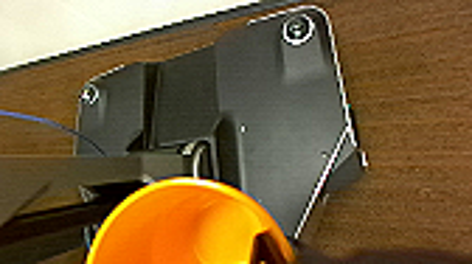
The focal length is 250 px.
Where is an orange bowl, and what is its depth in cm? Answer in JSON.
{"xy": [189, 226], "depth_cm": 17.0}
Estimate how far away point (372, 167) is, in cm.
49.0
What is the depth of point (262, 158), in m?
0.440
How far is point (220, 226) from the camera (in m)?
0.167
